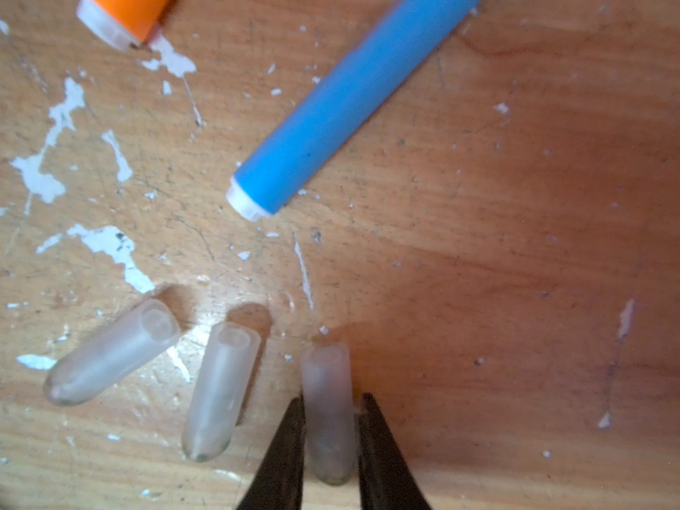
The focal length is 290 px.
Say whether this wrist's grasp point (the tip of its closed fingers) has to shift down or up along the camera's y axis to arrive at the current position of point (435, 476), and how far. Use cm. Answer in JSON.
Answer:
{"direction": "down", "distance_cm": 2.4}

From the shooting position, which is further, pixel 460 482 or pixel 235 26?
pixel 460 482

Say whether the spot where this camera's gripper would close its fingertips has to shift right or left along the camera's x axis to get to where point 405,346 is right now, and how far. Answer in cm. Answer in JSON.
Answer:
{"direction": "right", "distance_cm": 2.5}

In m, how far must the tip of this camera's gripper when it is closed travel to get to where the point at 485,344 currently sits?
0.055

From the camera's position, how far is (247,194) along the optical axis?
0.074 meters

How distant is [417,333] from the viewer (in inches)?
3.74

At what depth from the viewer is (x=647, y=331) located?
0.312 ft

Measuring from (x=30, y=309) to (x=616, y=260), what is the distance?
191 mm

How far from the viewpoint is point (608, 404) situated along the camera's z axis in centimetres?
9.9

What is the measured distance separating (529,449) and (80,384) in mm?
144

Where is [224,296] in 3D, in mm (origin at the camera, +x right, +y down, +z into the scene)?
(-38, 13, 93)

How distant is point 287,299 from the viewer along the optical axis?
0.093 m

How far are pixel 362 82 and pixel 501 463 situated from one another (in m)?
0.123

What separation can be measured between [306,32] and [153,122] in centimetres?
5.3

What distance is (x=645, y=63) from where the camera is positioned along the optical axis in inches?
3.28

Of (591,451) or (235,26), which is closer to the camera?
(235,26)

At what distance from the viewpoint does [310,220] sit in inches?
3.52

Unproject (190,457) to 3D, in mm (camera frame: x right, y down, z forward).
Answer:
(-45, 56, 85)

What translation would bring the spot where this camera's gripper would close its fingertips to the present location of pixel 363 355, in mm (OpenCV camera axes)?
(11, -17, 0)

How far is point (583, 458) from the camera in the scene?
10.2 cm

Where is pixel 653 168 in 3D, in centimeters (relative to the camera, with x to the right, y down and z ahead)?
(9.4, -2.4, 8.8)

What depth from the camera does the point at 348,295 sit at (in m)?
0.093

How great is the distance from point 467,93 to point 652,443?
12.5 centimetres

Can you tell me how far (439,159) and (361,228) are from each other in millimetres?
30
